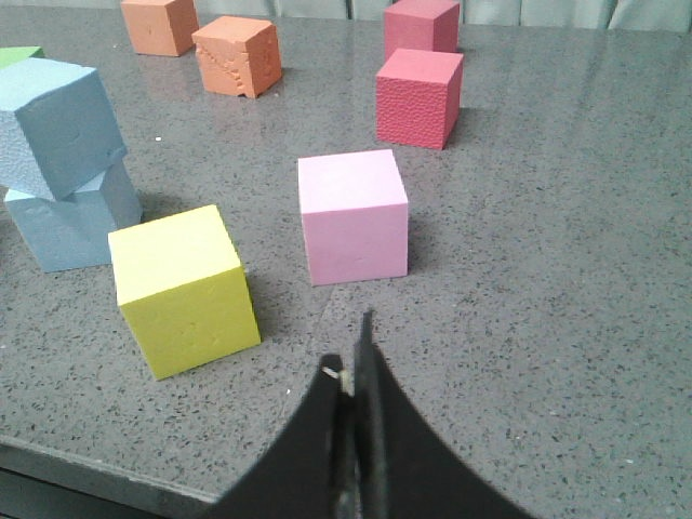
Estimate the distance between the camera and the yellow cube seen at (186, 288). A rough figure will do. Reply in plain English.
26 centimetres or so.

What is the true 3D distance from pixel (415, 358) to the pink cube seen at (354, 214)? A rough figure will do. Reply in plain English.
About 9 centimetres.

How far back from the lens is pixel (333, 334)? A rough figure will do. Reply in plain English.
Approximately 31 centimetres.

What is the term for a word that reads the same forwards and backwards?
A palindrome

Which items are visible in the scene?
Coloured blocks, a speckled grey surface and a dark gripper

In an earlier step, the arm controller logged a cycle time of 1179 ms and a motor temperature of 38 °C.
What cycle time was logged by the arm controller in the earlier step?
1179 ms

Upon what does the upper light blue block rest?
Another light blue block

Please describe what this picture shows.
The picture shows several coloured blocks on a speckled grey surface, with a dark gripper at the lower edge of the view.

